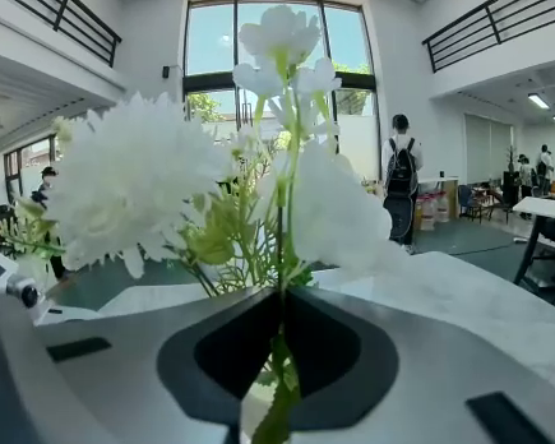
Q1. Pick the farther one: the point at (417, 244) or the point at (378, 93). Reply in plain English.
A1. The farther one is the point at (378, 93).

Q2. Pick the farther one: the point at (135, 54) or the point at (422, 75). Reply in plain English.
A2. The farther one is the point at (422, 75).

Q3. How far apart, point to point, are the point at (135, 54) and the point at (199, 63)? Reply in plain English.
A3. That's roughly 3.9 ft.

